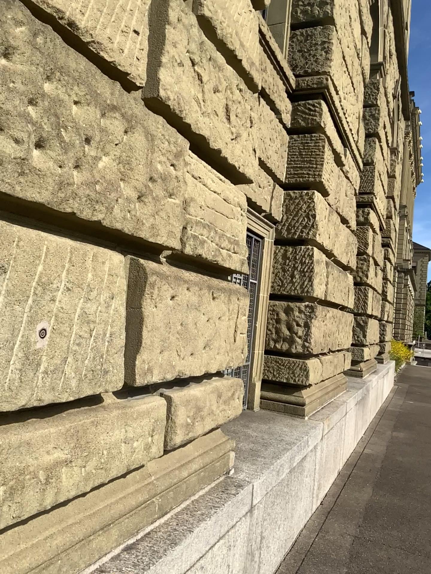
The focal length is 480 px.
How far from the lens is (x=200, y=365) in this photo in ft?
6.66

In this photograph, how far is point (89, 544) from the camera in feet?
4.79

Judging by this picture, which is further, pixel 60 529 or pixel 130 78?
pixel 130 78

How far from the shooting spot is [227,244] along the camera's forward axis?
7.65 feet

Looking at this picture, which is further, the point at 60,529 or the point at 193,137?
the point at 193,137

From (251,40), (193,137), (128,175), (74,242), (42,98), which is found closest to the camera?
(42,98)

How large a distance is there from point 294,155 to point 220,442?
2773 mm

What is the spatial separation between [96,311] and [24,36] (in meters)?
0.74

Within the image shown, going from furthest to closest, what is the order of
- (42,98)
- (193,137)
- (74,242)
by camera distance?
(193,137)
(74,242)
(42,98)

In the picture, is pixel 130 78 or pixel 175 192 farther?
pixel 175 192

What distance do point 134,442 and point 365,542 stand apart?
267 centimetres

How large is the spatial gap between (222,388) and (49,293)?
52.6 inches

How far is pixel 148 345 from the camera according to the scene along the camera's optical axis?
1.68 m

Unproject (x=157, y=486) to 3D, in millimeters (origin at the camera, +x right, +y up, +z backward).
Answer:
(-225, -806, -1874)

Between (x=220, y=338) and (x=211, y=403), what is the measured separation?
1.02 ft

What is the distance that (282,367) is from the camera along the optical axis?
13.9 ft

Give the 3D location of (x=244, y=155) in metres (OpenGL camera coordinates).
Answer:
(0.16, 0.67, -2.54)

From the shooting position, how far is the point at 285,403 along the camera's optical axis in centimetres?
418

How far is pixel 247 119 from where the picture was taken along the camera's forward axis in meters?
2.54

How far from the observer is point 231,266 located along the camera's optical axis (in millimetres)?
2406

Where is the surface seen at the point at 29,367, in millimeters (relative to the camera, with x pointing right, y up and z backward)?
(-457, -214, -1180)

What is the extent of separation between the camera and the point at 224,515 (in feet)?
6.97

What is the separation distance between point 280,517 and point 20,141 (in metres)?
2.74
